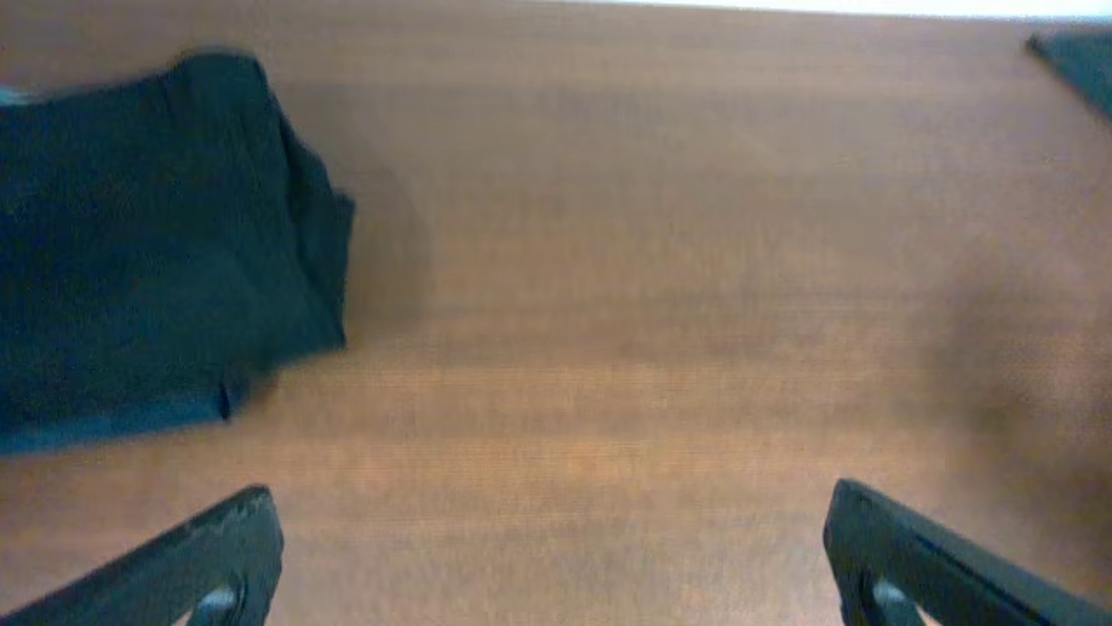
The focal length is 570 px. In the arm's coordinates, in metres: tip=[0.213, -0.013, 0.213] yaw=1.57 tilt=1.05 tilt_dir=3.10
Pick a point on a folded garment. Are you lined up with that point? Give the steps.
Folded garment: pixel (183, 253)
Where the gripper would land if lowered vertically: below the picture
Offset right in the picture ~ -0.191 m
Offset up in the picture ~ 0.167 m
Picture right, in the arm's axes = (cos(yaw), sin(yaw)) = (cos(1.57), sin(1.57)) = (0.001, 1.000)
Picture up, in the arm's axes = (-sin(yaw), cos(yaw)) = (-1.000, 0.001)
Move = offset right * picture right + offset up * picture up = -0.191 * (0.001, 1.000) + 0.167 * (-1.000, 0.001) = (-0.167, -0.191) m
New position = tip + move = (0.213, -0.013) + (-0.167, -0.191) = (0.046, -0.204) m
Distance to move = sqrt((-0.167)**2 + (-0.191)**2) = 0.254 m
Lined up (within 0.02 m)? 0.254 >= 0.02, so no
